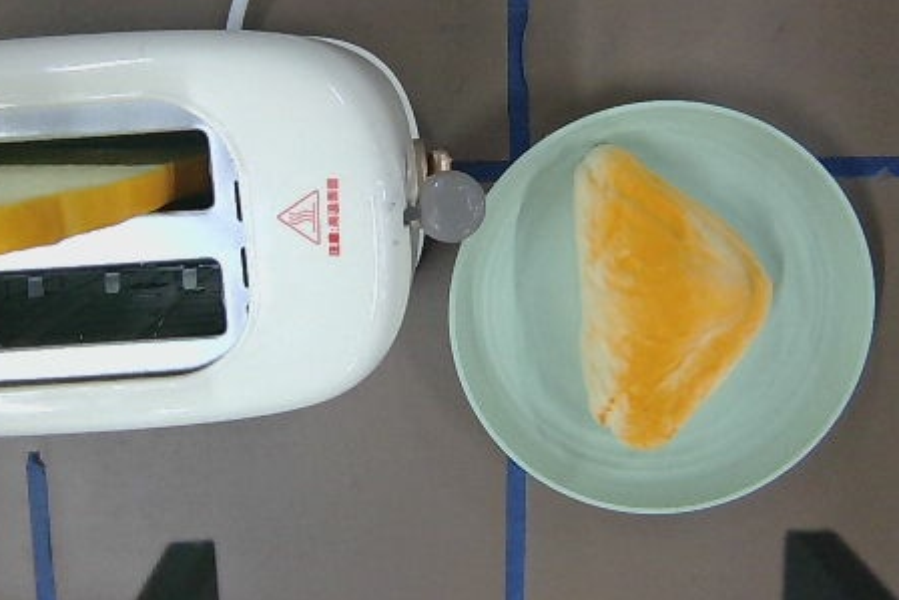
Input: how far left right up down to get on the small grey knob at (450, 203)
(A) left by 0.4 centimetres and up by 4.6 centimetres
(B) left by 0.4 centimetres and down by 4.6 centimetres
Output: (A) left by 0.4 centimetres and up by 4.6 centimetres
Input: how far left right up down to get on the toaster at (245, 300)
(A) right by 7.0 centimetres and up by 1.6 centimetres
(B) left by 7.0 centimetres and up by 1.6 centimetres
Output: (B) left by 7.0 centimetres and up by 1.6 centimetres
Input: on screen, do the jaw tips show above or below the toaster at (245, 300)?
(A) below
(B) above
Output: (A) below
